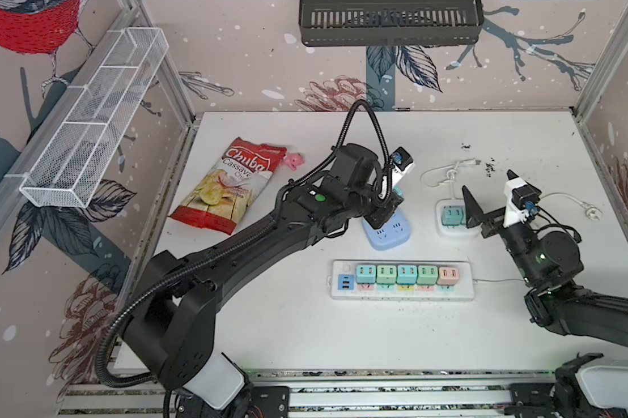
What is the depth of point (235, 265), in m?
0.482
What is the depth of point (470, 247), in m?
0.947
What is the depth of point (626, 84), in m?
1.054
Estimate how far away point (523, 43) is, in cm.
110.9
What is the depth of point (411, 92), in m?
1.230
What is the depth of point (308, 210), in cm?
59.2
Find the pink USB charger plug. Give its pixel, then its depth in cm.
(447, 276), 83.6 cm
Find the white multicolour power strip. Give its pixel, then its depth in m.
(395, 281), 0.856 m
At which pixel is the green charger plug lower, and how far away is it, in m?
(428, 275), 0.839 m
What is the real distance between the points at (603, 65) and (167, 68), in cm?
118.6
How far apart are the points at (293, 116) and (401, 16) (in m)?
0.435
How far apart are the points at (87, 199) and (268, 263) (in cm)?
36.4
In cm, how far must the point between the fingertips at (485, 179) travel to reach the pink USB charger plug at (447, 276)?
21.2
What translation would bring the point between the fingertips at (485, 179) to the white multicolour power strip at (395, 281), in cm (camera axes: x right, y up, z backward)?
-17.4, -21.4, -4.6
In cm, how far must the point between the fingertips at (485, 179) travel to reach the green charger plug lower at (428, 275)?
22.7
